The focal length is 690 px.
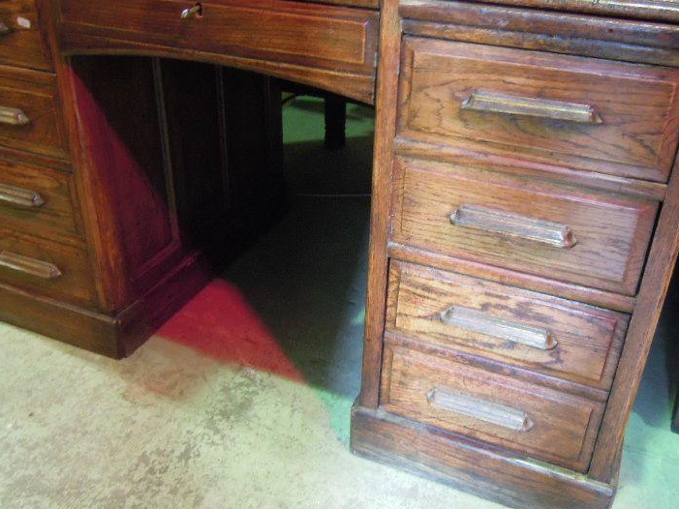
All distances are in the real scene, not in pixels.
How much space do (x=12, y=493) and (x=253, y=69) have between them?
85cm

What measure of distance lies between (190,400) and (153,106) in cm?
63

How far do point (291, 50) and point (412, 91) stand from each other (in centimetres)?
19

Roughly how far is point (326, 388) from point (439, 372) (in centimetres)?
37

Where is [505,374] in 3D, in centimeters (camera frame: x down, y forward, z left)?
(19, 111, -27)

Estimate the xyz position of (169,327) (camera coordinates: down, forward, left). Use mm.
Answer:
(176, 1642, 410)

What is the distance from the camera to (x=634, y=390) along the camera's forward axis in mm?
1044

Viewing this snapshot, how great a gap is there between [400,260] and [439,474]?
0.43 meters

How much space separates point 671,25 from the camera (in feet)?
2.64

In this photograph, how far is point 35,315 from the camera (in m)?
1.57

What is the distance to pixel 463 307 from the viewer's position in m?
1.08

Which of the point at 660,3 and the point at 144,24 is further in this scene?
the point at 144,24

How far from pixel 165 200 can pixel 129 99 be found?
28 cm

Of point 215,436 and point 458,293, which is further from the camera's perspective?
point 215,436

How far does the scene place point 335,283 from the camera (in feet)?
6.04

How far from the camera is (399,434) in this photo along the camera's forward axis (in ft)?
4.08

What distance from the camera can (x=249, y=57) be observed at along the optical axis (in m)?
1.03

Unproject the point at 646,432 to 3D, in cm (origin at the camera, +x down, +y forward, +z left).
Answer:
(35, 137, -61)

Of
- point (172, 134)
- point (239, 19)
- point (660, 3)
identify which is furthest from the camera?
point (172, 134)

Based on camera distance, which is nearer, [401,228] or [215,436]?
[401,228]

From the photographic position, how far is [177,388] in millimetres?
1450

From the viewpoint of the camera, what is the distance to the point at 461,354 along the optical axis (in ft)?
3.70

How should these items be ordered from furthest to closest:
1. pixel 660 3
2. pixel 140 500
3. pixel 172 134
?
pixel 172 134, pixel 140 500, pixel 660 3
